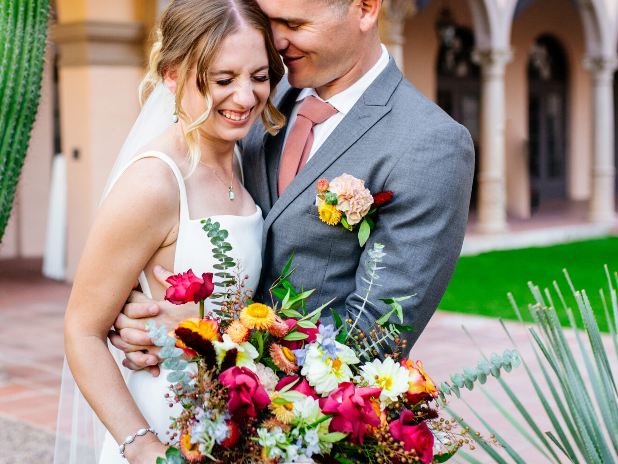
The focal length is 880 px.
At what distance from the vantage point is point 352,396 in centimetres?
155

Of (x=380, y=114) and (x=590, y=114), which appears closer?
(x=380, y=114)

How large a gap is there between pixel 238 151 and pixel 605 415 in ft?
3.48

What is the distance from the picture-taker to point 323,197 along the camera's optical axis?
186 centimetres

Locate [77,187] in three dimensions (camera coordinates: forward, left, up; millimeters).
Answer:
(10058, 2695, 511)

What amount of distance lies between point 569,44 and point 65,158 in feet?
50.4

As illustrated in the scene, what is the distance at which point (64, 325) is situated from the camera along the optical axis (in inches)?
71.4

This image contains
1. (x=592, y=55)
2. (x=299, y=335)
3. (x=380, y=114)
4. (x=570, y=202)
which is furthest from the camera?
(x=570, y=202)

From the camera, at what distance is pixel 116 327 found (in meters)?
1.90

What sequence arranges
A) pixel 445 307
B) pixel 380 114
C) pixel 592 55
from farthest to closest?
pixel 592 55 > pixel 445 307 > pixel 380 114

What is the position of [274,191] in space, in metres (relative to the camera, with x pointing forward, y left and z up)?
(2.17, 0.09, 0.10)

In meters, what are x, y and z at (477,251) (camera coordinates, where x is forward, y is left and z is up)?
(14.21, -2.59, -0.29)

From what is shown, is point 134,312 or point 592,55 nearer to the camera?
point 134,312

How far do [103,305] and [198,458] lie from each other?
1.46 feet

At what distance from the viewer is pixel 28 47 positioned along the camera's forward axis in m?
3.06

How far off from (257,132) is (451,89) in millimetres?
17635

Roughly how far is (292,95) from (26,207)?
40.1 feet

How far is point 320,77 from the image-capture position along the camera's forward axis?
2039mm

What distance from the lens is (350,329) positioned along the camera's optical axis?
1.78 meters

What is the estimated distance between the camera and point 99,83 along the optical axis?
9.66 metres

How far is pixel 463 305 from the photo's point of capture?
957 centimetres

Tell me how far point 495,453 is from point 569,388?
0.22 m

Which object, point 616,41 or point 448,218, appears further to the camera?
point 616,41
